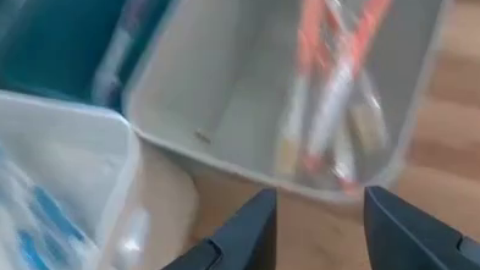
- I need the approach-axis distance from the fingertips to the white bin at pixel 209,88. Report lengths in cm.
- Estimated 15.3 centimetres.
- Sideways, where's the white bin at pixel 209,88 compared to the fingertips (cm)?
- That's 6.2 centimetres to the left.
